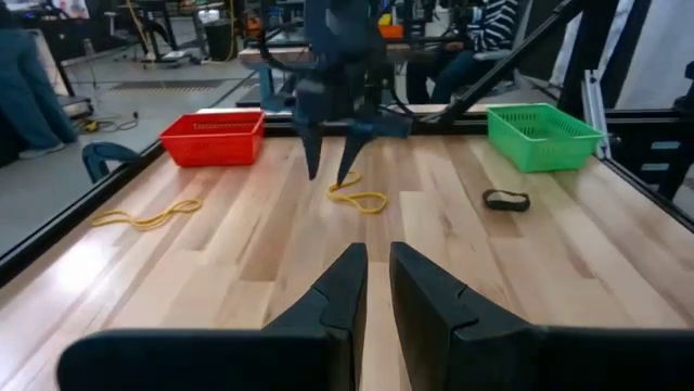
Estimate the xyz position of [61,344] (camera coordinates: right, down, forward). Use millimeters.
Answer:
(-239, 121, 288)

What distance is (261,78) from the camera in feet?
5.465

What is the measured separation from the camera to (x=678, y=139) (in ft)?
2.035

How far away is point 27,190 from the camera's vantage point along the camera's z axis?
2.357 metres

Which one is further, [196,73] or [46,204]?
[196,73]

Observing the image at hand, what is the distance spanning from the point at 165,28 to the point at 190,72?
949 mm

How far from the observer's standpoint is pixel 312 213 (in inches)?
17.50

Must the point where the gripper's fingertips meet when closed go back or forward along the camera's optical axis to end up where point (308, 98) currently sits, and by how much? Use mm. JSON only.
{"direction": "forward", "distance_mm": 245}

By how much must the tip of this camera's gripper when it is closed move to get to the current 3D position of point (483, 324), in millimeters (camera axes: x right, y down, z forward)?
(13, 2, -50)

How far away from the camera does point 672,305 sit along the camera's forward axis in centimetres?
30.2

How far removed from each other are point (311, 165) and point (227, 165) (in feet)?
0.643

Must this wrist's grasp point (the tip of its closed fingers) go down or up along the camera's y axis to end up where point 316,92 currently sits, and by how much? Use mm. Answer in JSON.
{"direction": "up", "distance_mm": 124}

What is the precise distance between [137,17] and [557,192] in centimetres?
597.8

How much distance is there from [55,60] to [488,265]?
4.972 meters

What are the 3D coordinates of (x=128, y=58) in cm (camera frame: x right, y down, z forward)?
(-354.6, -225.2, 558.6)

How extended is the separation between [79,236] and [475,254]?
1.502 ft

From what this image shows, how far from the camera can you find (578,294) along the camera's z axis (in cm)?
31.5

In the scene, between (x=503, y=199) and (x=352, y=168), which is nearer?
(x=503, y=199)

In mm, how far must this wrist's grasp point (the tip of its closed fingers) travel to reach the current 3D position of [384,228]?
305

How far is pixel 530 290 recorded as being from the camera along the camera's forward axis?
0.322 m

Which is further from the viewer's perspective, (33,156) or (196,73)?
(196,73)

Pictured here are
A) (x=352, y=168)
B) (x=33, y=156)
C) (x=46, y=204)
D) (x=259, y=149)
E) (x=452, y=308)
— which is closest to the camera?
(x=452, y=308)

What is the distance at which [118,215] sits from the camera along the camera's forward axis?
453 millimetres

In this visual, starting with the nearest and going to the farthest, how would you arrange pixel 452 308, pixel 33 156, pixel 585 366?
pixel 585 366
pixel 452 308
pixel 33 156

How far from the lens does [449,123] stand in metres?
0.642

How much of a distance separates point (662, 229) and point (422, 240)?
26.9 cm

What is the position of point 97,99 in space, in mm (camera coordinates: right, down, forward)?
(-2995, -1175, 4128)
